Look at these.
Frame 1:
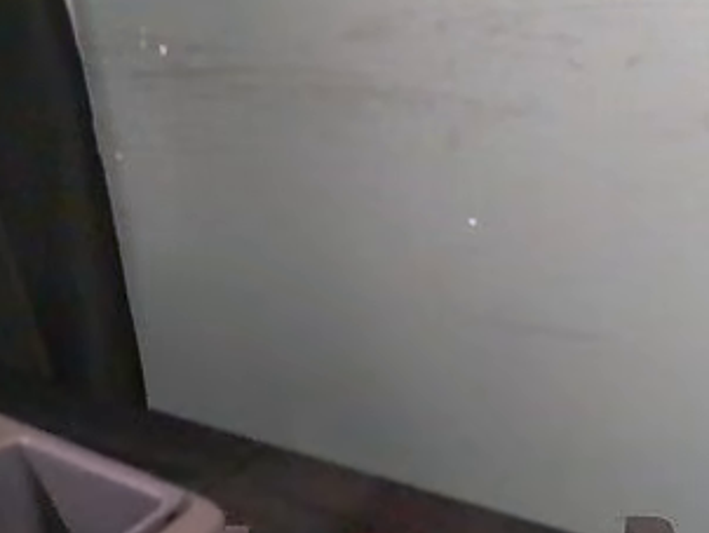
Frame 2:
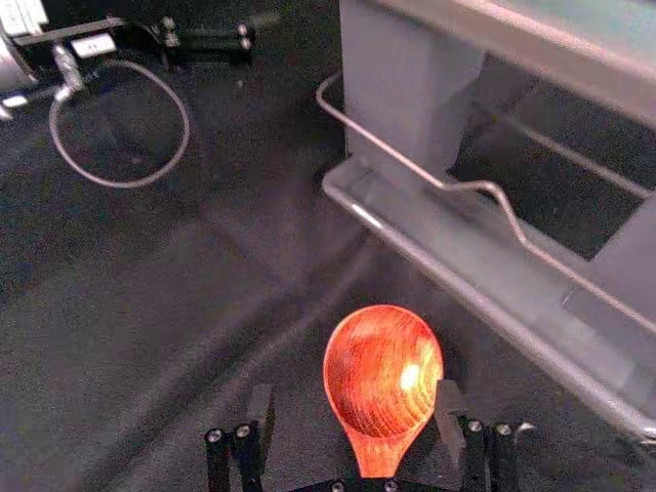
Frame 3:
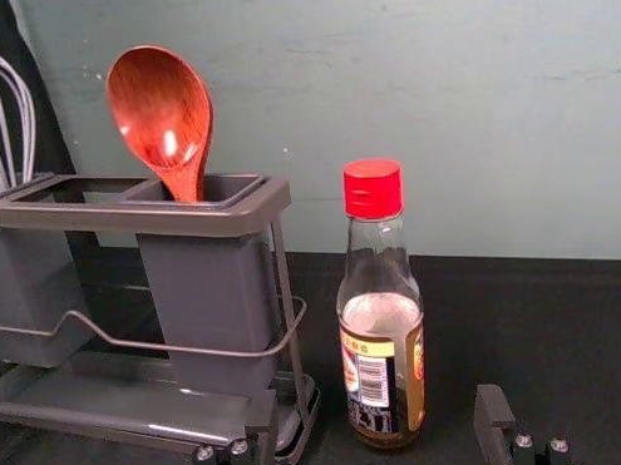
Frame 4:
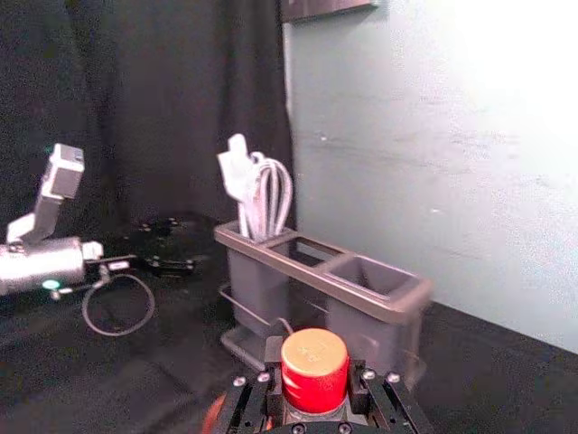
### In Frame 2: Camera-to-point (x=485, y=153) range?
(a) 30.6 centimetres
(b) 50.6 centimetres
(a) 30.6 centimetres

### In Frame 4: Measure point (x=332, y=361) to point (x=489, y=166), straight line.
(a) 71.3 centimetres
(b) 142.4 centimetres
(a) 71.3 centimetres

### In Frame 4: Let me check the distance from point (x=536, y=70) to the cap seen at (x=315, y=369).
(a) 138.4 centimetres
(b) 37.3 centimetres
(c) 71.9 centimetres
(c) 71.9 centimetres

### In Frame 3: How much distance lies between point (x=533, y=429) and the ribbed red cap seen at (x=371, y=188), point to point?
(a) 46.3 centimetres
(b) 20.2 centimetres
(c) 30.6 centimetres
(b) 20.2 centimetres

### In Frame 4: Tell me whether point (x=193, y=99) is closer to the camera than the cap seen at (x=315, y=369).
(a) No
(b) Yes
(a) No

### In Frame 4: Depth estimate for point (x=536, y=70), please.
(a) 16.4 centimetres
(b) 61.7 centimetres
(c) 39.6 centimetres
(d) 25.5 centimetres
(b) 61.7 centimetres

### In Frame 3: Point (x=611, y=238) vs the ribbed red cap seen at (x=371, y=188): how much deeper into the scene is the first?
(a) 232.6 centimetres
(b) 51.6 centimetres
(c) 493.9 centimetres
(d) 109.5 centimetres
(b) 51.6 centimetres

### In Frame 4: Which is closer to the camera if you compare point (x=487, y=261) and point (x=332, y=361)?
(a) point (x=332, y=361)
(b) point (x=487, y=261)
(a) point (x=332, y=361)

